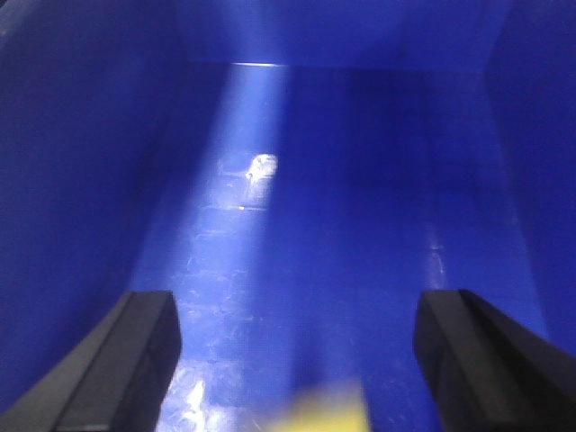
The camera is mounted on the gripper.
the spot at (221,93) rearward offset from the spot at (238,314) (inches): 6.0
the spot at (492,34) camera distance (inches): 17.1
the spot at (241,25) depth from viewpoint (inches): 17.8
camera depth of the spot at (84,373) (inches): 3.2
the spot at (159,159) vs the spot at (208,75) nearer camera: spot at (159,159)
